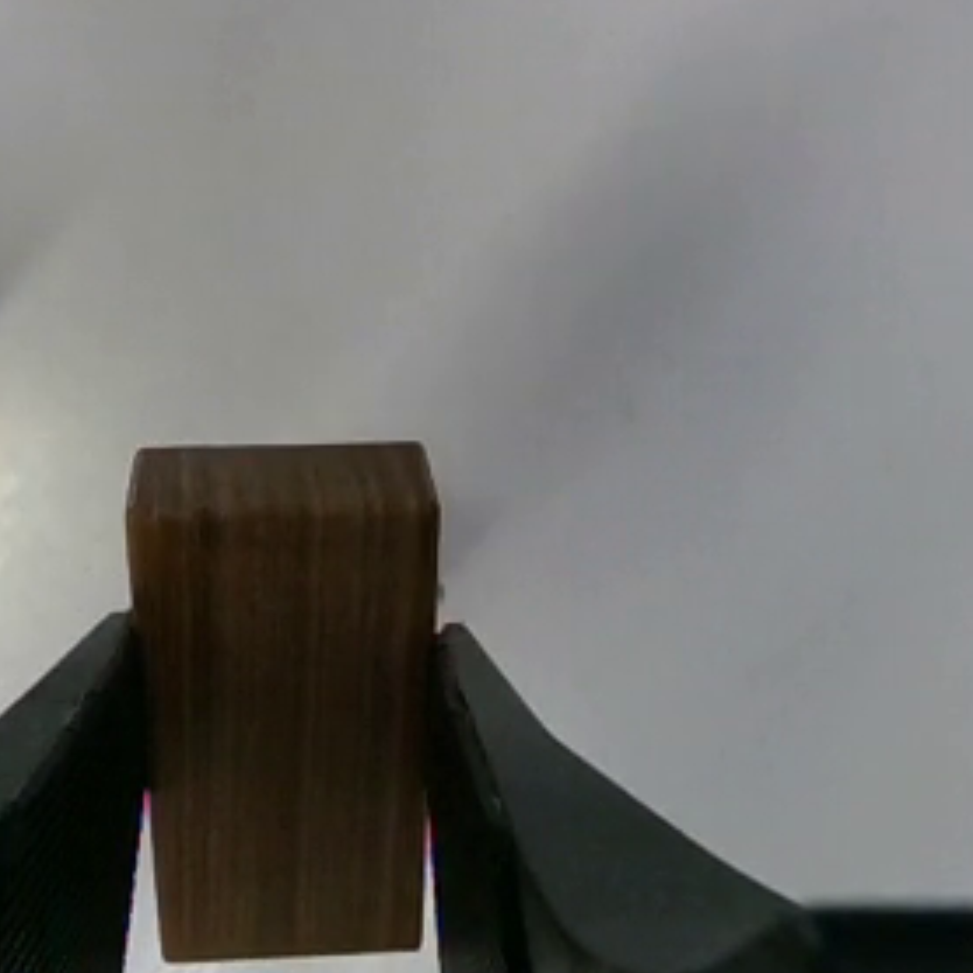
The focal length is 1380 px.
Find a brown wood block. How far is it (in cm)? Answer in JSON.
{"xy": [281, 561], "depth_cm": 13.7}
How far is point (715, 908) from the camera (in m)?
0.07
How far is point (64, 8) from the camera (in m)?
0.33
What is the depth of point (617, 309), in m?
0.34
